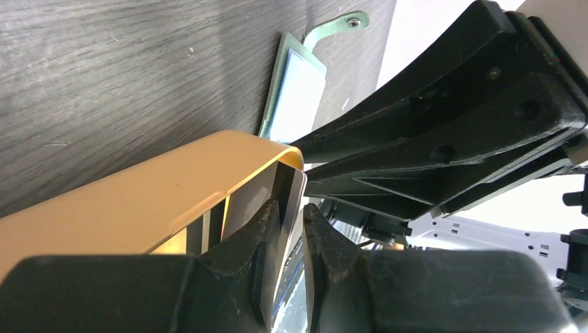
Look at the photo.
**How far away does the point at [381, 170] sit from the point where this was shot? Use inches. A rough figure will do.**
About 6 in.

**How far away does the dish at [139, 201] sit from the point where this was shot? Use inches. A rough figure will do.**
About 3 in.

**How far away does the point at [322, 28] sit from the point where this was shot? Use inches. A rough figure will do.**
About 9 in.

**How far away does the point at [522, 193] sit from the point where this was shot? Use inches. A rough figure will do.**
About 27 in.

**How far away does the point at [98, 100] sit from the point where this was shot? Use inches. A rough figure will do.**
About 4 in.

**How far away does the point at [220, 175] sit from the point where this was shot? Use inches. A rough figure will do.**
About 4 in.

